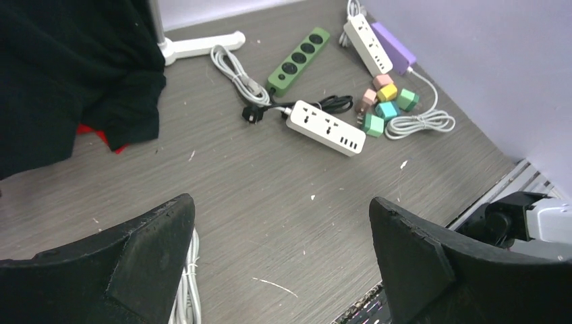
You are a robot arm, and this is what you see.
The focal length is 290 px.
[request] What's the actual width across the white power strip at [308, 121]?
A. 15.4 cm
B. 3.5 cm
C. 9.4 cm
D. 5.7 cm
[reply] D
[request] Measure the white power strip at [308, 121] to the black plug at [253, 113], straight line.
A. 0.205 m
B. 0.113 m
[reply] B
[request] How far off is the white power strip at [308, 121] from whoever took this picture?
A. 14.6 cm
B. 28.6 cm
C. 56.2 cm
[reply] C
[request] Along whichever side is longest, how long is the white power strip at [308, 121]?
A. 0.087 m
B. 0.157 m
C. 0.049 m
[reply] B
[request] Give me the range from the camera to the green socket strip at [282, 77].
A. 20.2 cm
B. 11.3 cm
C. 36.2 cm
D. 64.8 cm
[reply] D
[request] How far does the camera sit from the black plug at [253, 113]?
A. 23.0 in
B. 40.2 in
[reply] A
